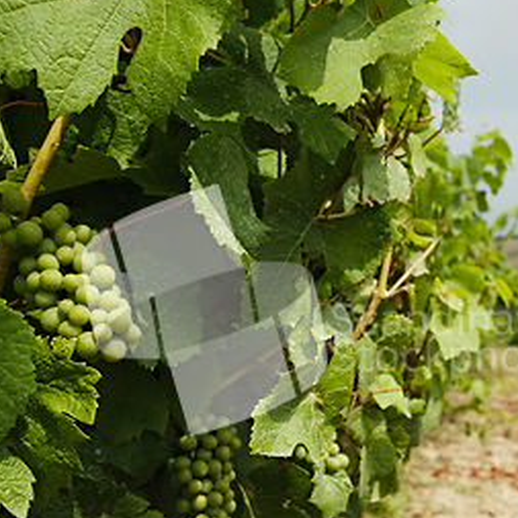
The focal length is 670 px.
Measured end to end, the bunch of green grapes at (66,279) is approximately 14.4 cm.
